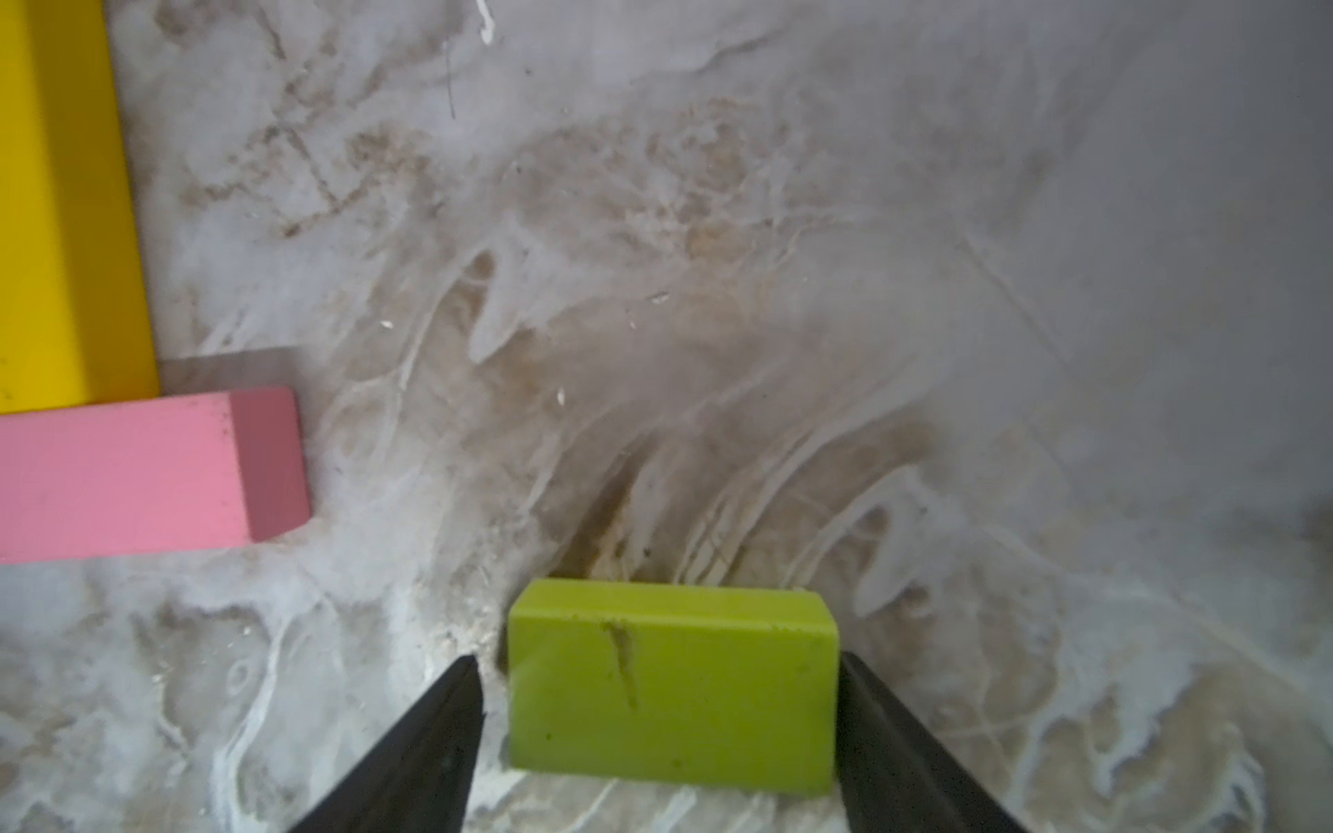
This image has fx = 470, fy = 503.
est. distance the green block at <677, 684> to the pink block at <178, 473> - 4in
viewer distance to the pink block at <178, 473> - 4in
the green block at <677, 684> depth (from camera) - 3in
